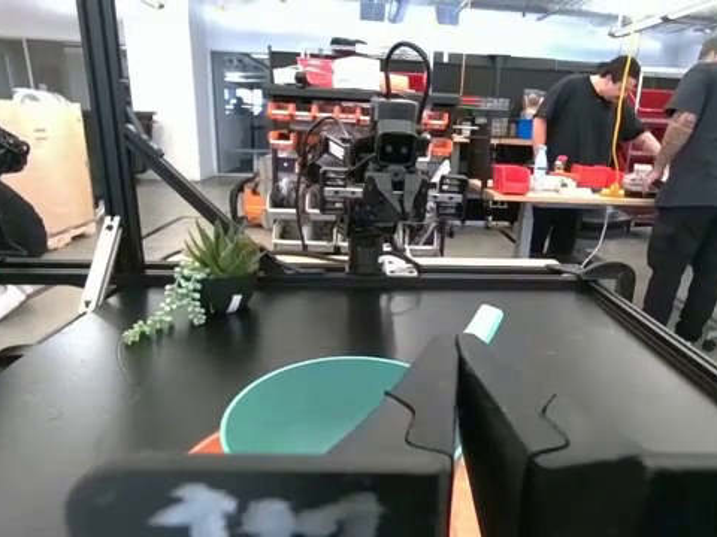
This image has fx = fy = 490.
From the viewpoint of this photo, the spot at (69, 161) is 3574 mm away.
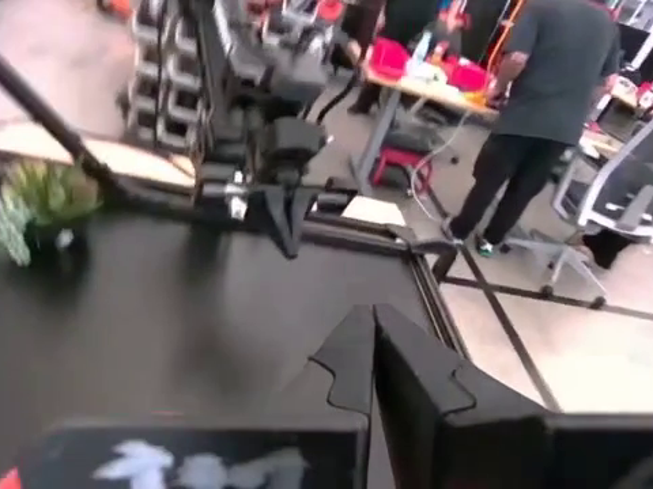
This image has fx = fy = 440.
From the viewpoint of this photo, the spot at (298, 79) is 456 mm away.
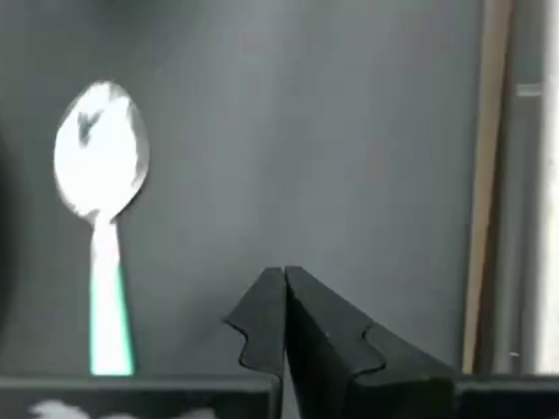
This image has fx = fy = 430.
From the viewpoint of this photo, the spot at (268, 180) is 217 mm away.
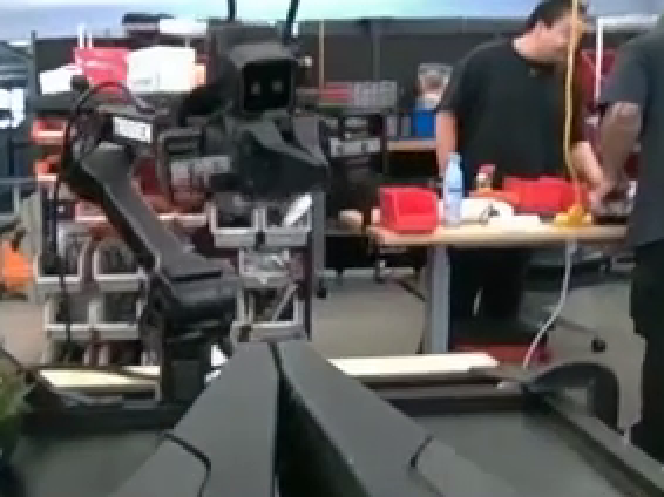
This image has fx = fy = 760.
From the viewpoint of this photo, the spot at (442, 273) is 2878 mm away.
